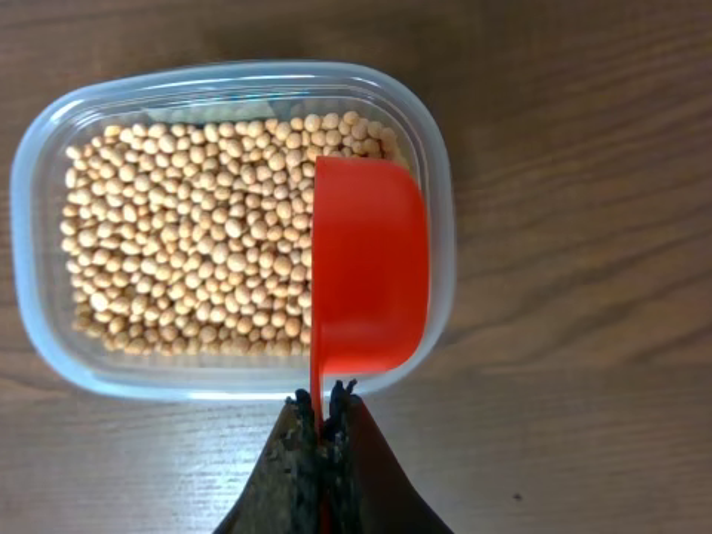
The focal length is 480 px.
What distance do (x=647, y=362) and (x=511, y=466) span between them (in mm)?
81

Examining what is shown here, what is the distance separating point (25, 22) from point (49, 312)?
16.7cm

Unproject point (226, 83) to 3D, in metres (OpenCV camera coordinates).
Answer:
(-0.045, -0.064, 0.164)

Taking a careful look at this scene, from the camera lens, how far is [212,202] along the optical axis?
0.601ft

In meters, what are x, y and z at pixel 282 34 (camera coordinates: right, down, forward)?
(-0.036, -0.113, 0.231)

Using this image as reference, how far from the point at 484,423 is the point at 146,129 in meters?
0.204

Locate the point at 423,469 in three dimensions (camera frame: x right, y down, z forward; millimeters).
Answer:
(33, 101, 244)

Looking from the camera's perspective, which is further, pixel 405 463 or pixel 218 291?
pixel 405 463

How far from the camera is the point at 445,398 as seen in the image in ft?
0.793

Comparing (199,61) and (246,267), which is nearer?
(246,267)

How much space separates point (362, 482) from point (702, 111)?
24.9 centimetres

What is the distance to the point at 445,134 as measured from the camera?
0.233 metres

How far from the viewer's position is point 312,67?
0.529 feet

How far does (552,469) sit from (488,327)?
76mm

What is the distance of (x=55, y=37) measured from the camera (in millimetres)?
233

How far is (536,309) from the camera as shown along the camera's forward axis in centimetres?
23.8

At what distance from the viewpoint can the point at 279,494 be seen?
0.060 metres

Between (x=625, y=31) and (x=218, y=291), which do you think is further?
(x=625, y=31)

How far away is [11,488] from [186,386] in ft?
0.560

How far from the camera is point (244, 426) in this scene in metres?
0.245

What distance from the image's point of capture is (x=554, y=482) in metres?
0.243
